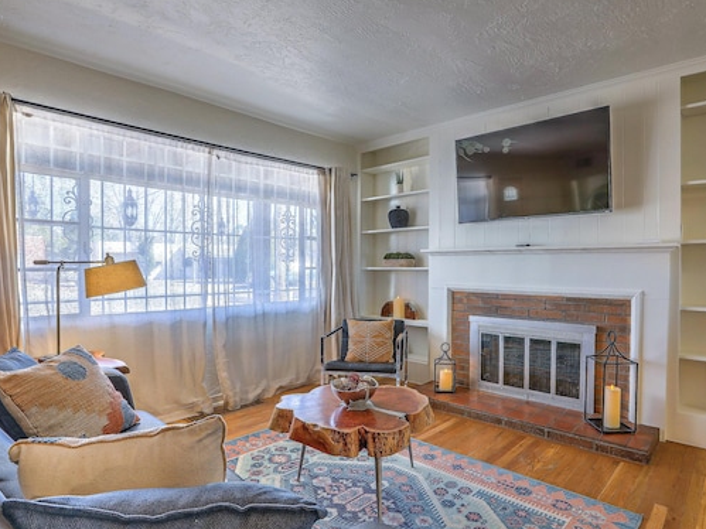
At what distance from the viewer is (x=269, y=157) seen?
3901 mm

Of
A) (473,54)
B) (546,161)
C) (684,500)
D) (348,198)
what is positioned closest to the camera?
(684,500)

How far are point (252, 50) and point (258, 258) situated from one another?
172 centimetres

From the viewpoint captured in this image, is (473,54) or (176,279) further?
(176,279)

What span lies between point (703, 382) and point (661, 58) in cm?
220

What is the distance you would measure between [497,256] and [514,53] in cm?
157

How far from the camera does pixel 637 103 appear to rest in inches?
112

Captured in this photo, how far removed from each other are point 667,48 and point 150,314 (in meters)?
3.88

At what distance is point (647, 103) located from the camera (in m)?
2.81

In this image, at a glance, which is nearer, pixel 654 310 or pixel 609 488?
pixel 609 488

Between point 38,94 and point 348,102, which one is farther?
point 348,102

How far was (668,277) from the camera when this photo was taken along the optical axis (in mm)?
2638

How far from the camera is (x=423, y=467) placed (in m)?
2.45

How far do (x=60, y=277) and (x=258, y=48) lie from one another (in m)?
1.86

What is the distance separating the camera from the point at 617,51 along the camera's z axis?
8.31 ft

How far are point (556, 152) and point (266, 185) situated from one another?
2.44 metres

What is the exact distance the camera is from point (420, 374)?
4202mm

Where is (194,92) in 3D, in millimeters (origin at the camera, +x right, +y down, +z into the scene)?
(-1202, -1319, 3403)

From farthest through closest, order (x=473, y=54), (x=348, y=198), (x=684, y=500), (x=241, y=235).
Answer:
(x=348, y=198)
(x=241, y=235)
(x=473, y=54)
(x=684, y=500)

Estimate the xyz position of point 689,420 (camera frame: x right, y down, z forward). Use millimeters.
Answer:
(2241, 1040, 2625)

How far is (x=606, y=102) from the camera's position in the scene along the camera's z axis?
2.99 meters

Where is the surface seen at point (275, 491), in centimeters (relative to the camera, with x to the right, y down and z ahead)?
(-14, 41, 76)

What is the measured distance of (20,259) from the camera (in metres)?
2.71
